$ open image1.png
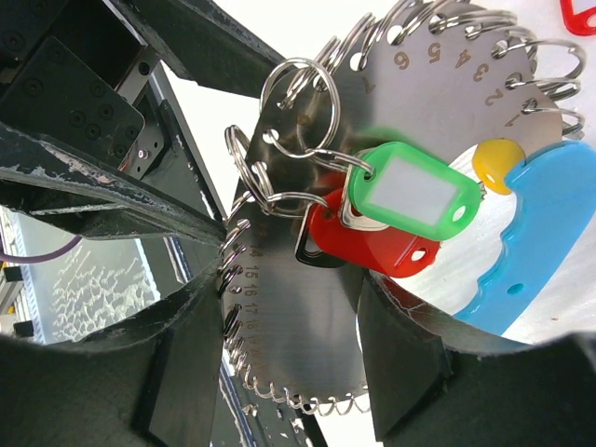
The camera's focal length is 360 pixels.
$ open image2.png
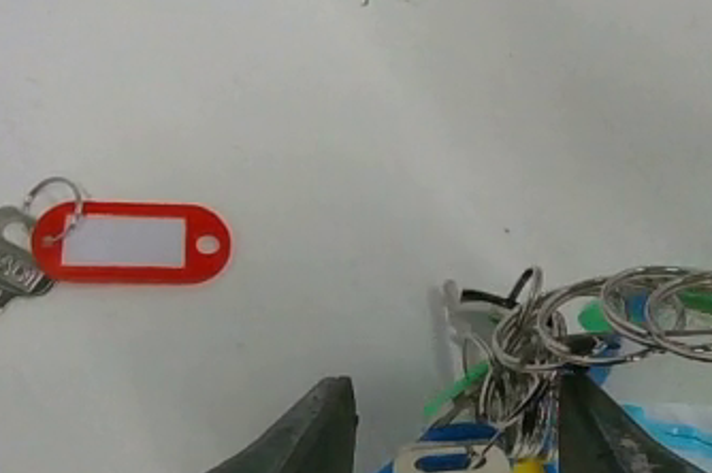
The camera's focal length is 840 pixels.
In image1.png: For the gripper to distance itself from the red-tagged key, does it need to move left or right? left
